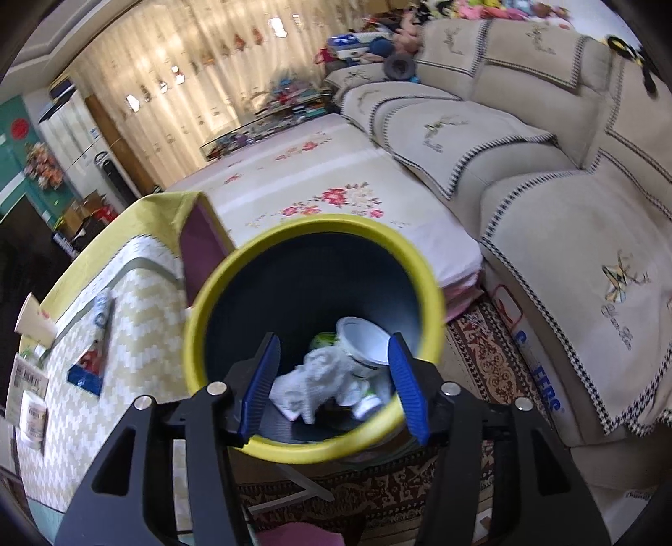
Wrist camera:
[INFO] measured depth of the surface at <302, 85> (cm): 202.7
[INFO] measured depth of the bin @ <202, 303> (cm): 23.9
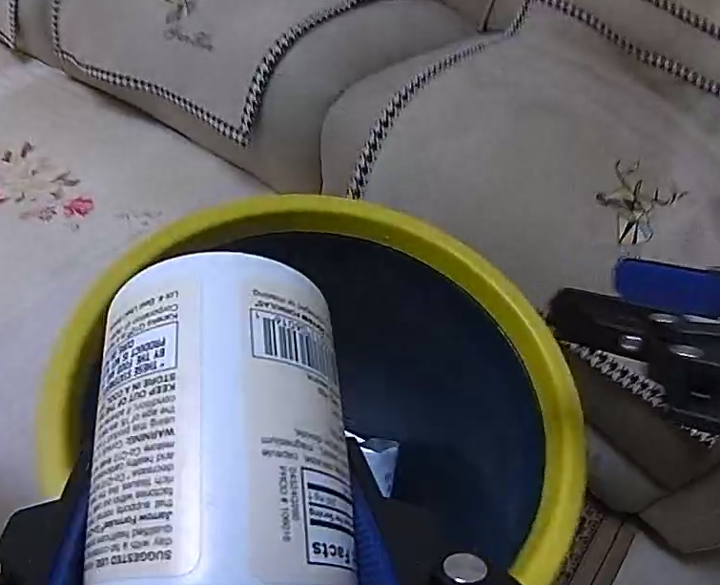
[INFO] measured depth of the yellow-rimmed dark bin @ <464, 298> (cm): 30.0
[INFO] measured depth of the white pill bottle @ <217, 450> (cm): 8.6
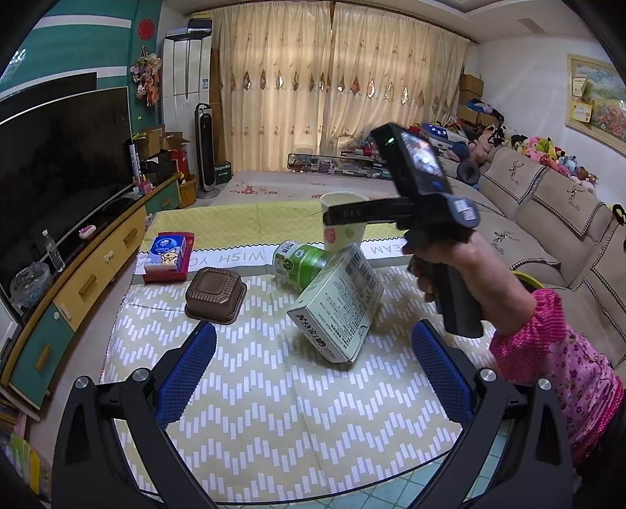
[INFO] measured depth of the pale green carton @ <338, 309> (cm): 22.5
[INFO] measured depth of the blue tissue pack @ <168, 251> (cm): 30.8
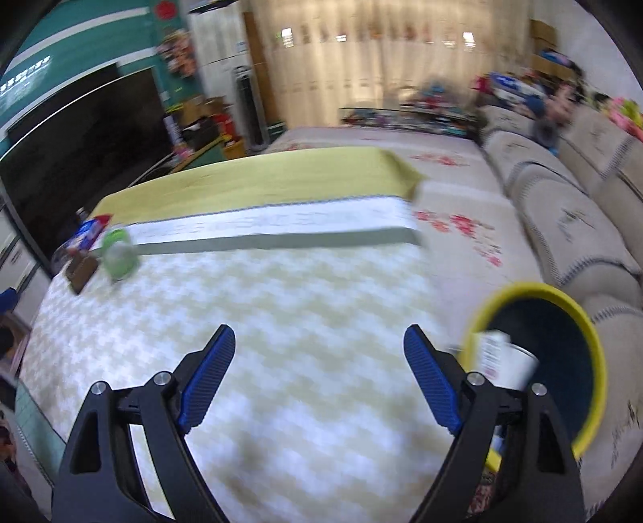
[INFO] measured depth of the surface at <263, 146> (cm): 225.4
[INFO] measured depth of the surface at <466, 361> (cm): 18.4
